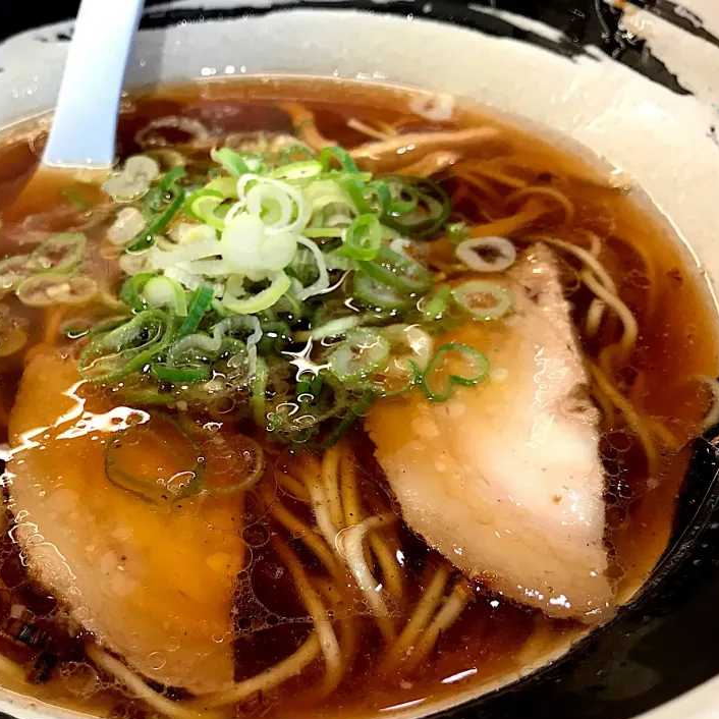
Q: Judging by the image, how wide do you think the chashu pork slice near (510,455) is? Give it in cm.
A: I'd estimate 3.7 cm.
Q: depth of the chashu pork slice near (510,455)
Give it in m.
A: 0.195 m or so.
